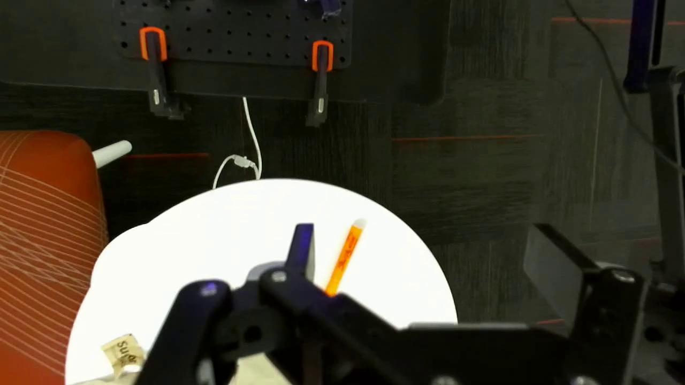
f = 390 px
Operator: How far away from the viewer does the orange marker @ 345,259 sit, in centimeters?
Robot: Depth: 61.5 centimeters.
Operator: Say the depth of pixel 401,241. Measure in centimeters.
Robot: Close to 63.1 centimeters.
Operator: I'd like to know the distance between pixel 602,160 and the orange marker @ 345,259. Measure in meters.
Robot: Estimated: 1.456 meters.
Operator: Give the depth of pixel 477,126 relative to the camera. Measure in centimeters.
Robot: It's 145.0 centimeters away.
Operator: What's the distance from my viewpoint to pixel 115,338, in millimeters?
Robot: That's 551 millimeters.
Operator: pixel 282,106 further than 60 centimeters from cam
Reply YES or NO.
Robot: YES
